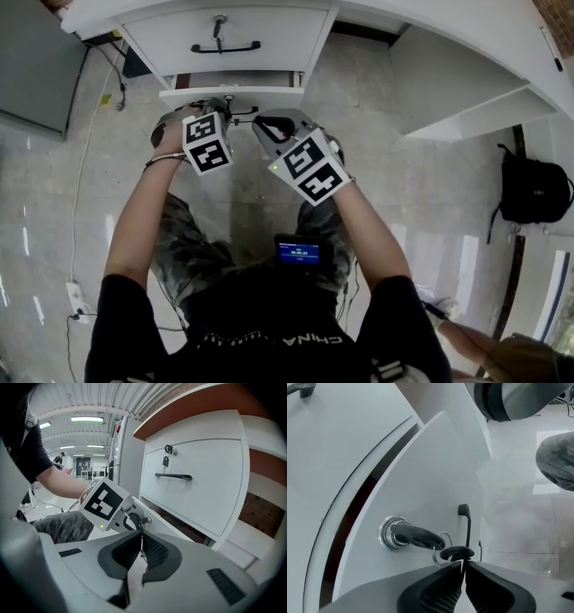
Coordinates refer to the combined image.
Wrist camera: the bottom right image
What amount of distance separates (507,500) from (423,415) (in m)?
0.702

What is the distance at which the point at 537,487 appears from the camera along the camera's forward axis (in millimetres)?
371

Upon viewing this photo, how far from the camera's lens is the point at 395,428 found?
142 millimetres

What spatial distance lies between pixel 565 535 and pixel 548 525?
8.0 centimetres

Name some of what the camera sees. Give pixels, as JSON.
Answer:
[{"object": "thin black handle", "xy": [468, 526]}, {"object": "lock", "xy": [409, 536]}]

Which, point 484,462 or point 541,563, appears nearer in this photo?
point 541,563

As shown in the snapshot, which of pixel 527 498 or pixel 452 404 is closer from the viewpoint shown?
pixel 527 498

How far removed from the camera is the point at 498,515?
44.4 centimetres

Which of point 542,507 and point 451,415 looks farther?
point 451,415

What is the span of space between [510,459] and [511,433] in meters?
0.389

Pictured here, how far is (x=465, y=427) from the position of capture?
0.591m

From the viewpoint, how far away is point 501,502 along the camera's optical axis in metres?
0.469

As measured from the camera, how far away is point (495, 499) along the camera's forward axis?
50.0 centimetres

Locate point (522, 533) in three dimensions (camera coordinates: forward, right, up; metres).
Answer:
(0.329, 0.366, -0.143)

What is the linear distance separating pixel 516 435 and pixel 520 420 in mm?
351

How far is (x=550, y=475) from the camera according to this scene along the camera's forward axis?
0.539 ft

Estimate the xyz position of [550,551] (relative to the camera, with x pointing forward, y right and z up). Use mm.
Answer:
(214, 421, -198)

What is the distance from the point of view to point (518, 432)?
67.9 centimetres
